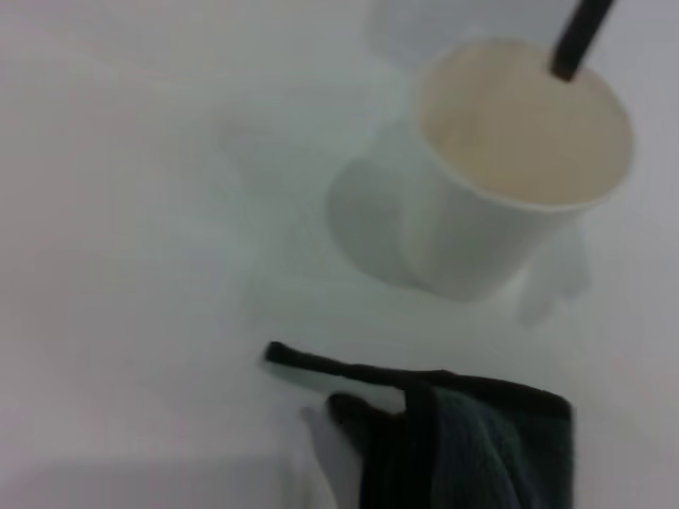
### Between the spot at 136,478 and the spot at 625,362, which is nearer the lens?
the spot at 136,478

### which one is more distant the spot at 650,34 or the spot at 298,399
the spot at 650,34

### The spot at 298,399 from the spot at 136,478, distance? Use centimeters.
5.9 cm

### hey which is further back, the spot at 581,107 or the spot at 57,179
the spot at 57,179

### Measure the straight-line distance from the spot at 560,374 to the spot at 625,362. Use centimeters.
2.8 cm

